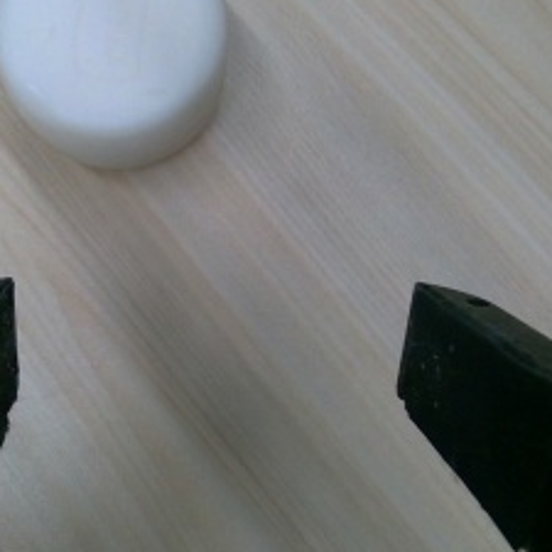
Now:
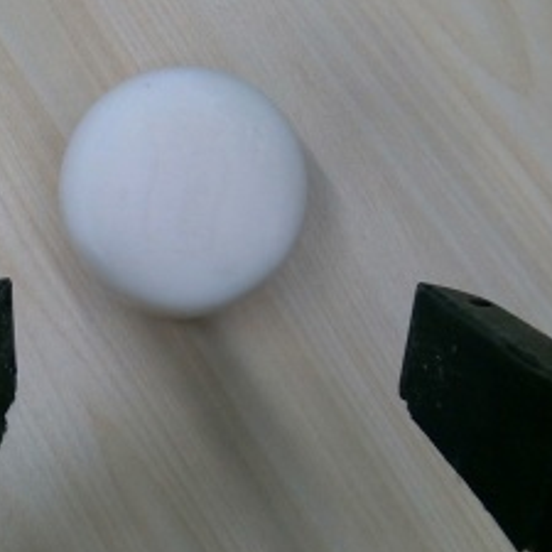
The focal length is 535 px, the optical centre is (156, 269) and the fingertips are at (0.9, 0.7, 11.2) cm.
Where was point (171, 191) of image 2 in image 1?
[95, 23]
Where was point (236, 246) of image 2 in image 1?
[164, 67]
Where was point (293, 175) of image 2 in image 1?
out of view
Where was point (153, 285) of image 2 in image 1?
[89, 112]
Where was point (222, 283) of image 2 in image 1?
[155, 103]
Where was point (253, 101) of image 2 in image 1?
out of view
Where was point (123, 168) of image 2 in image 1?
[48, 7]
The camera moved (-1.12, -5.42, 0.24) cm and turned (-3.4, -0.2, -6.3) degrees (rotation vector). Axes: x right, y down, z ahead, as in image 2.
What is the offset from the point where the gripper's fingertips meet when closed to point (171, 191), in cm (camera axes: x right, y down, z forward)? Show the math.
Match in image 1: (95, 23)
Lens distortion: small
Without the rotation = (95, 23) rotated by (3.4, 0.2, 6.3) degrees = (125, -22)
Parallax in y = -22 − 191 = -213 px
Pixels from centre = -22 − 269 = -291 px
Depth = (focal length × move down − pixels from centre × move ahead) ÷ parallax = (535 × (-5.42) − (-291) × 0.24) ÷ (-213) = (-2899.7 − (-69.84)) ÷ (-213) = -2829.86 ÷ (-213) = 13.3 cm
Right of the camera = (x − centre x) × depth ÷ focal length = (171 − 156) × 13.3 ÷ 535 = 0.4 cm
Down from the camera = (y − centre y) × depth ÷ focal length = (191 − 269) × 13.3 ÷ 535 = -1.9 cm
Offset = (right, down, depth) − fingertips = (0.4, -1.9, 13.3) − (0.9, 0.7, 11.2) = (-0.5, -2.6, 2.1) cm
If I closed now, would that point be between the fingertips? no
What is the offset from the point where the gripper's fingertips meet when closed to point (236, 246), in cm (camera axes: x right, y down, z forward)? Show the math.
Match in image 1: (164, 67)
Lens distortion: small
Without the rotation = (164, 67) rotated by (3.4, 0.2, 6.3) degrees = (191, 32)
Parallax in y = 32 − 246 = -214 px
Pixels from centre = 32 − 269 = -237 px
Depth = (focal length × move down − pixels from centre × move ahead) ÷ parallax = (535 × (-5.42) − (-237) × 0.24) ÷ (-214) = (-2899.7 − (-56.88)) ÷ (-214) = -2842.82 ÷ (-214) = 13.3 cm
Right of the camera = (x − centre x) × depth ÷ focal length = (236 − 156) × 13.3 ÷ 535 = 2.0 cm
Down from the camera = (y − centre y) × depth ÷ focal length = (246 − 269) × 13.3 ÷ 535 = -0.6 cm
Offset = (right, down, depth) − fingertips = (2.0, -0.6, 13.3) − (0.9, 0.7, 11.2) = (1.1, -1.3, 2.1) cm
If I closed now, would that point be between the fingertips? no
